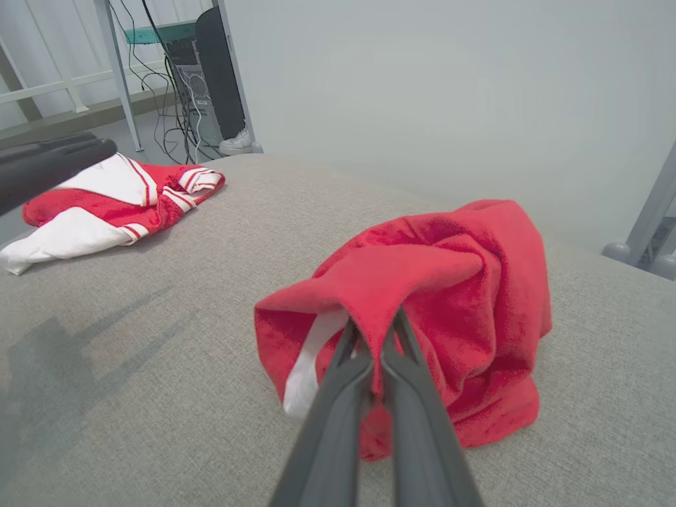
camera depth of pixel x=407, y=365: 76 mm.
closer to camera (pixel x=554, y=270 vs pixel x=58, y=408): Pixel x=58, y=408.
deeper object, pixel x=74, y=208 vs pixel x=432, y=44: Pixel x=432, y=44.
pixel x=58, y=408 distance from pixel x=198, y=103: 1651 mm.
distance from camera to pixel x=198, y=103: 1653 mm.
